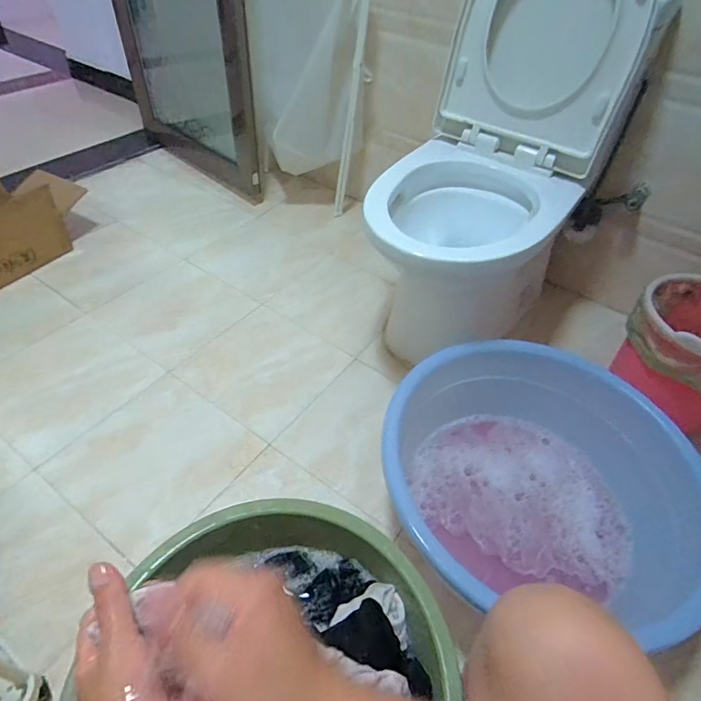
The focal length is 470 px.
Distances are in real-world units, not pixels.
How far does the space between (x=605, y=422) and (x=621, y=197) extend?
58.5 cm

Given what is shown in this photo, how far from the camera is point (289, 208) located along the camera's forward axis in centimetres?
153.4

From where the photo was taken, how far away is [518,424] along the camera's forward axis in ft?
3.137

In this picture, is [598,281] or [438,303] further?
[598,281]

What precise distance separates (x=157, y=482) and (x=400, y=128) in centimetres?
106.1

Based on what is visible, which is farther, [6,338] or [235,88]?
[235,88]

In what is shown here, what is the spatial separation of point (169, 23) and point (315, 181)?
637 millimetres

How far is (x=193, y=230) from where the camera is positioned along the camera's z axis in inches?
55.67

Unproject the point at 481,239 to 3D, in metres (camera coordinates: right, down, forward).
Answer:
(0.291, -0.246, 1.021)

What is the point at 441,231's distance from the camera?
103.2 cm

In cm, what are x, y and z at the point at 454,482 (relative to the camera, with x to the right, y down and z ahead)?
(19.3, 24.0, 86.1)

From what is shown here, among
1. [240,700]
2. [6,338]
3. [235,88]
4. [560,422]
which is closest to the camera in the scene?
[240,700]

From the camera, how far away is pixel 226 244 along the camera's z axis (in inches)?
52.82

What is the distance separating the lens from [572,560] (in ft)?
2.565

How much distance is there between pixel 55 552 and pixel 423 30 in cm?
131.7

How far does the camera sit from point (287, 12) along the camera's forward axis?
1109mm

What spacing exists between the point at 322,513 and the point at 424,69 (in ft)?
3.637

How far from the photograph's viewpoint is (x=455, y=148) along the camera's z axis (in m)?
1.019

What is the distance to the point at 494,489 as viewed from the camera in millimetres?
860

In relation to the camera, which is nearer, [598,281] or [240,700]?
[240,700]

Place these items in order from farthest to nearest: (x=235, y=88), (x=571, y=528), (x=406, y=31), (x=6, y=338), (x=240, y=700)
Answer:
(x=235, y=88)
(x=406, y=31)
(x=6, y=338)
(x=571, y=528)
(x=240, y=700)

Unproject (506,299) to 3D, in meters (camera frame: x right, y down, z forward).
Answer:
(0.401, -0.131, 1.184)

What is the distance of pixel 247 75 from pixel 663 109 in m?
1.053
